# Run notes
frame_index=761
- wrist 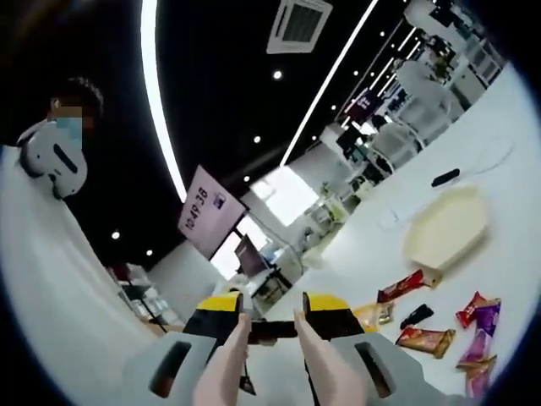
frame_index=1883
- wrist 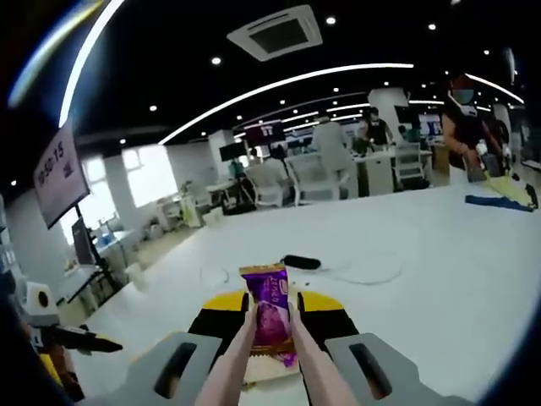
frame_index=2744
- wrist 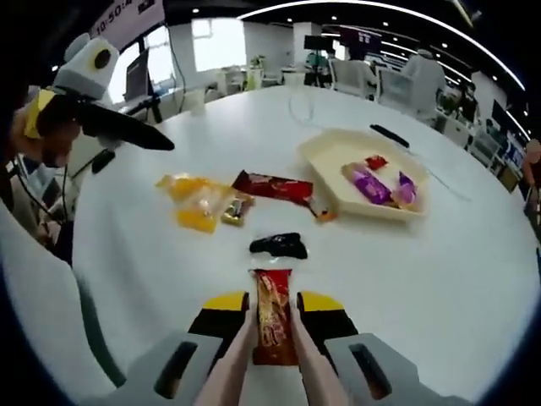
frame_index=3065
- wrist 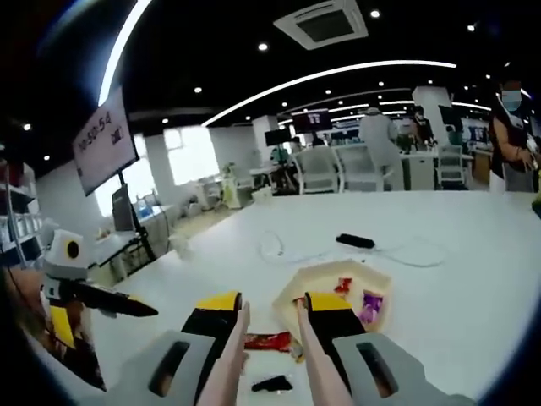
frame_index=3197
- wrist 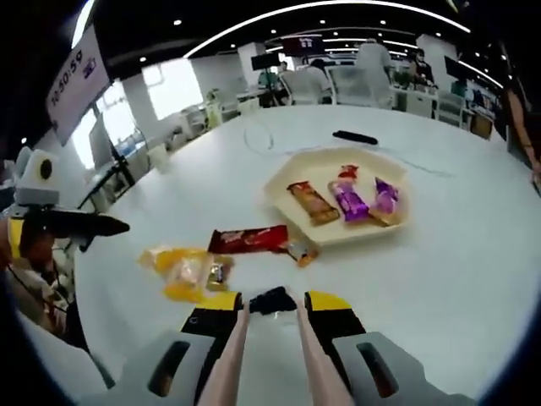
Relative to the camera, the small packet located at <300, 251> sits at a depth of 18.3 cm.
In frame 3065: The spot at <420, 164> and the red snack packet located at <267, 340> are 267.3 cm apart.
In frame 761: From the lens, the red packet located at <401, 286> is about 23.2 cm away.
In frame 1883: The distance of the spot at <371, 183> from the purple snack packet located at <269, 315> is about 267.0 cm.
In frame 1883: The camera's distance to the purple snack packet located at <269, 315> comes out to 8.8 cm.
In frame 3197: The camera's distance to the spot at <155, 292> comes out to 17.9 cm.
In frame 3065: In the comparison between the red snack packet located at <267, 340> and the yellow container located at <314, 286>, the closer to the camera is the red snack packet.
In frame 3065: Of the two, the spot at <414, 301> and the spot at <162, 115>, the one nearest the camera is the spot at <414, 301>.
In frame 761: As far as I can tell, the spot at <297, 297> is 62.8 cm from the camera.
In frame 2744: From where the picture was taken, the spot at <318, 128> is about 36.8 cm away.
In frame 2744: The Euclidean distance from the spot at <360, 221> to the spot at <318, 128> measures 26.8 cm.
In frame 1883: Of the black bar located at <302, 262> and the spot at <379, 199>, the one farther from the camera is the spot at <379, 199>.
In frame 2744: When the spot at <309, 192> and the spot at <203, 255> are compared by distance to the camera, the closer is the spot at <203, 255>.
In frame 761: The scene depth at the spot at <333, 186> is 386.6 cm.
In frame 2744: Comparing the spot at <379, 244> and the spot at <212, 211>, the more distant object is the spot at <212, 211>.
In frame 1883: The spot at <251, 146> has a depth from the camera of 265.9 cm.
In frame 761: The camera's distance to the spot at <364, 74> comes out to 372.9 cm.
